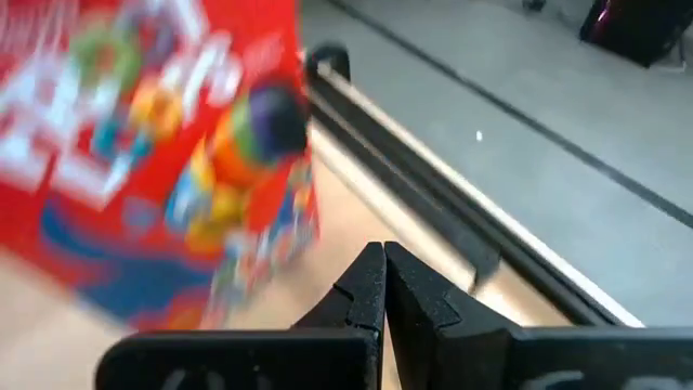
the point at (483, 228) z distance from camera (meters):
0.319
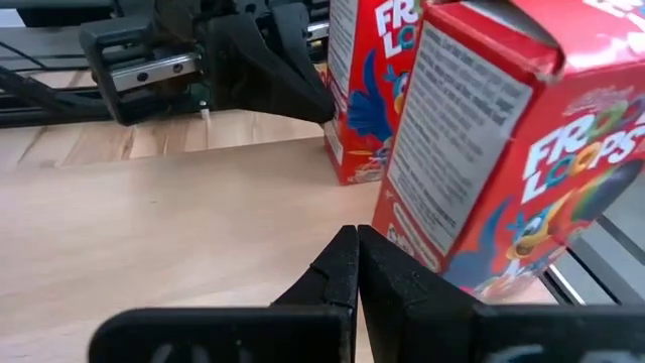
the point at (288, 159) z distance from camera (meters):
0.215
